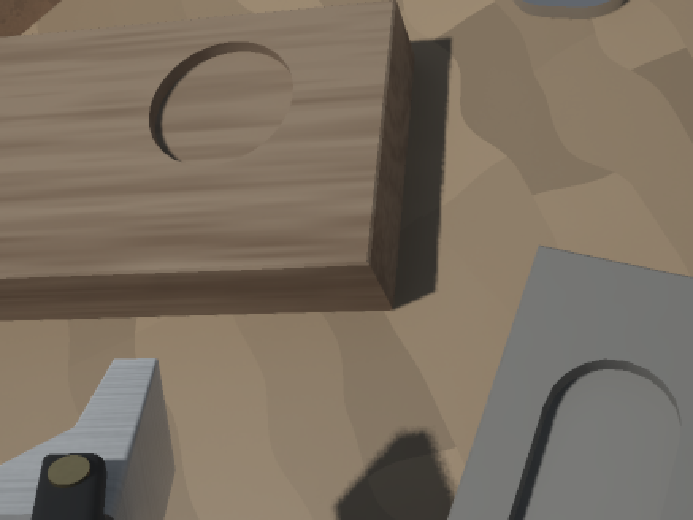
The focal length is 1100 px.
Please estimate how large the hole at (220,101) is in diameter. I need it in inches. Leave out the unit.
1.2
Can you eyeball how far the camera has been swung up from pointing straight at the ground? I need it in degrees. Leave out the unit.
32
